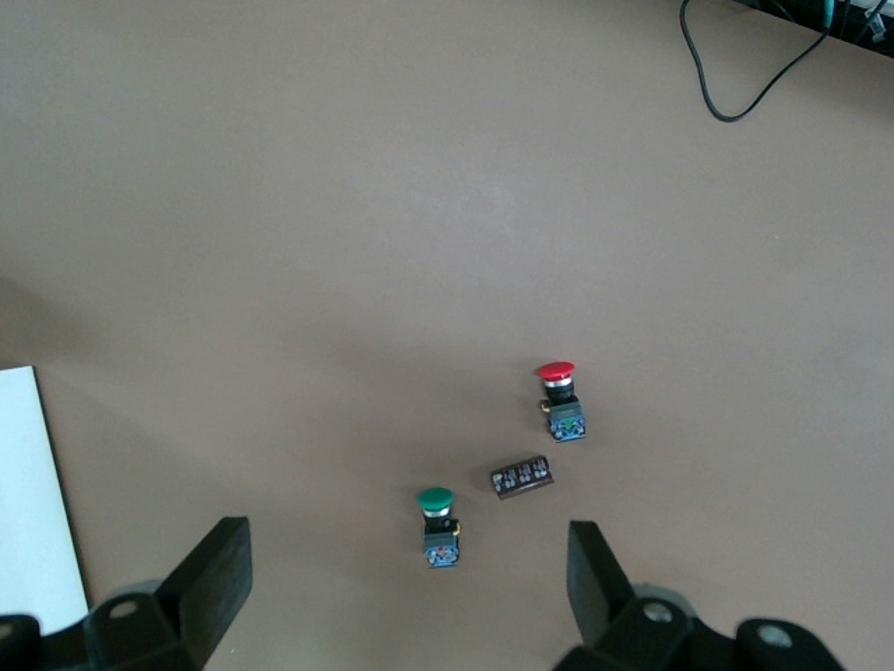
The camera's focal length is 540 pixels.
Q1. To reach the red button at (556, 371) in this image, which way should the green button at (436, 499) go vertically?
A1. up

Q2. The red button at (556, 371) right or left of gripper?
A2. right

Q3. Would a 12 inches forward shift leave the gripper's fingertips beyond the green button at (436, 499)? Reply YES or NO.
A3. NO

